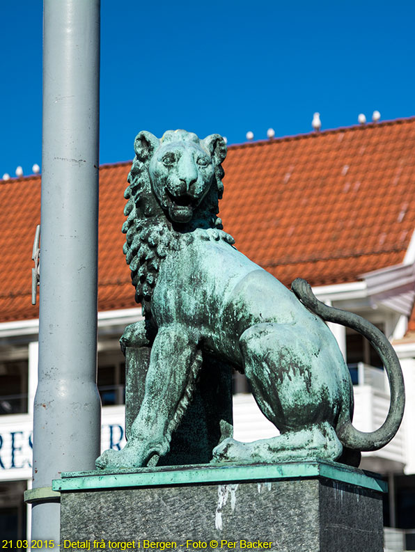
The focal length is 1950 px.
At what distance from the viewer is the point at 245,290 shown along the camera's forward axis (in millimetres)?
8062

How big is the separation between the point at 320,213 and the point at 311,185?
1442mm

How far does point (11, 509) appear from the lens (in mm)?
42792

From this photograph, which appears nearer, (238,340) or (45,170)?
(238,340)

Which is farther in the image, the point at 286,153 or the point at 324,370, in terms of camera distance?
the point at 286,153

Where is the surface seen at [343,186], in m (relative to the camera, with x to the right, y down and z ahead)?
(2.53, -1.66, 36.24)

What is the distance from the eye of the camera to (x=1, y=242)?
39539 mm

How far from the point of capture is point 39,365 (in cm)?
947

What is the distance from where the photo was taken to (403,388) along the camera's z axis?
8.21 meters

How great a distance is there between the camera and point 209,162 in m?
8.38

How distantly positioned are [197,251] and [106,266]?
90.6 ft

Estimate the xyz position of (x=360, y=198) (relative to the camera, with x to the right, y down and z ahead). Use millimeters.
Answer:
(2779, -1418, 35423)

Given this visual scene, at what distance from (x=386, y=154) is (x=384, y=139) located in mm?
808

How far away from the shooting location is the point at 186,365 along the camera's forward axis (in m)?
8.16

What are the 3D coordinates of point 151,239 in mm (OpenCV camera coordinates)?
(-243, -160, 8430)

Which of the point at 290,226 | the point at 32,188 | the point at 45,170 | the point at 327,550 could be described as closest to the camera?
the point at 327,550

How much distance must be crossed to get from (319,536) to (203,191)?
5.68ft

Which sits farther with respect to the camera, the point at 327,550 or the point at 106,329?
the point at 106,329

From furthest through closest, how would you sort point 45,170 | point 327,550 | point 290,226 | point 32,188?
point 32,188, point 290,226, point 45,170, point 327,550

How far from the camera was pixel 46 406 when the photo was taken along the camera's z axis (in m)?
9.28

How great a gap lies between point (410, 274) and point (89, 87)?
24.8 m

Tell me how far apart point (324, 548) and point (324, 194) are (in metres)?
29.0

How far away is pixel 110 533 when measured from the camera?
7725 mm
